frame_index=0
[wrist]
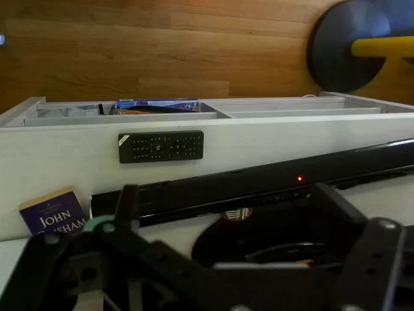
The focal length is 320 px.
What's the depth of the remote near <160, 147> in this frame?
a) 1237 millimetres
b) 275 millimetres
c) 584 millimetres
c
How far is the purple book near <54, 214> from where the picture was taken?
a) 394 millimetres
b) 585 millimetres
b
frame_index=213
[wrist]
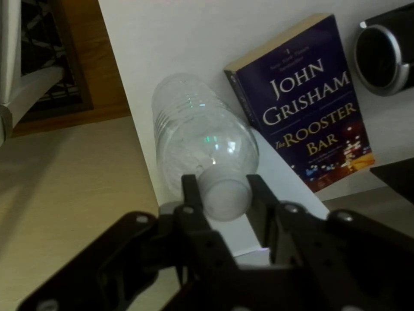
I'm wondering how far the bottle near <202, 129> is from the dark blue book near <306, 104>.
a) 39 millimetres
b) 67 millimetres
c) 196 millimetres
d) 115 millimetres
c
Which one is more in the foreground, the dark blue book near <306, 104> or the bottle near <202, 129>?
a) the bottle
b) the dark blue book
a
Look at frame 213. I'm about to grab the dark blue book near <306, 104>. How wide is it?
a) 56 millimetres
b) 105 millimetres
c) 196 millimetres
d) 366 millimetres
b
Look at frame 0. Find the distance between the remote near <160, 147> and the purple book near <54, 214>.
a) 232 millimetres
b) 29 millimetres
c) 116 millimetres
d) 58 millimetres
a
